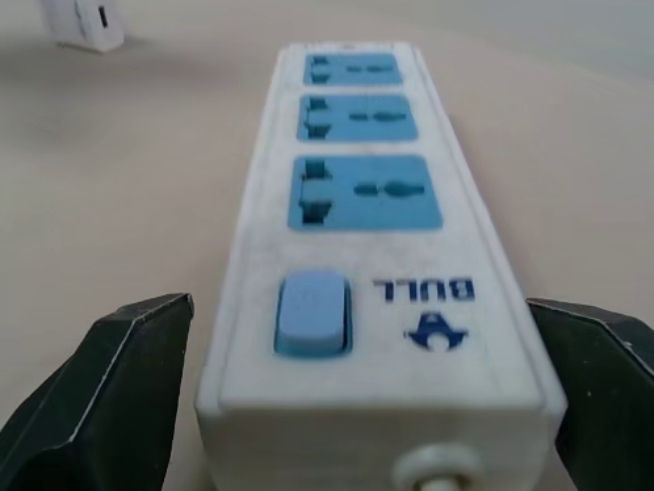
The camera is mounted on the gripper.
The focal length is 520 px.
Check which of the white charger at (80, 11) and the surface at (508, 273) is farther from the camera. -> white charger at (80, 11)
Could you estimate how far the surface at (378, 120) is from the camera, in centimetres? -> 15.9
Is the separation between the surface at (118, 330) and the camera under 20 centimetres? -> Yes
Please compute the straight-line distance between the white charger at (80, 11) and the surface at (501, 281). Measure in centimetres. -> 28.5
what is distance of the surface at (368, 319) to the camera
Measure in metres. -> 0.086
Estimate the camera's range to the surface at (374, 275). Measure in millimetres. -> 96
